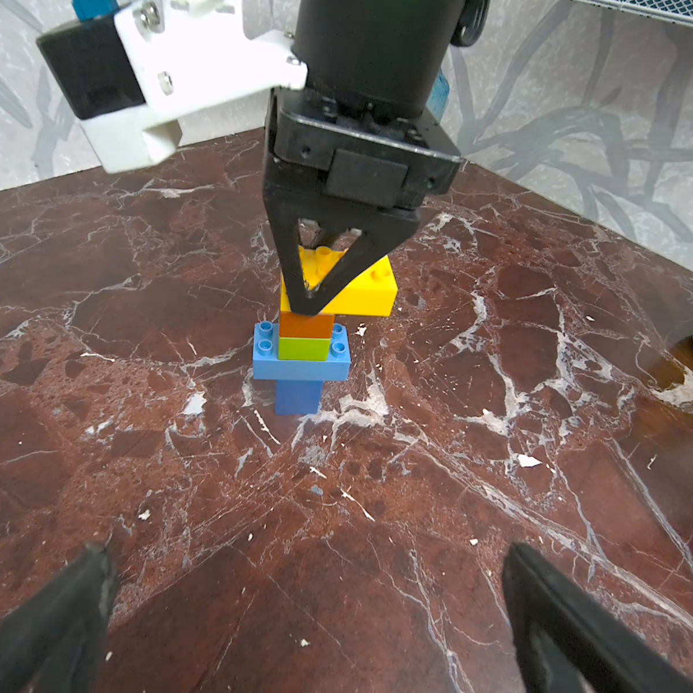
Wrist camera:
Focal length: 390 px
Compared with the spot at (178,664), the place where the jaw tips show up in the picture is higher.
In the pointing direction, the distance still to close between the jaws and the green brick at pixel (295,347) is 0.154 m.
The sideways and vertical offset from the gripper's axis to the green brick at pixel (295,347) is 0.007 m left and 0.024 m down.
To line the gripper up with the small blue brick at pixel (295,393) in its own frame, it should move 0.008 m left and 0.069 m down.
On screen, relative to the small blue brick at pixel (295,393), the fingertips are lower.
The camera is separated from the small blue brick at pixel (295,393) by 0.280 m.
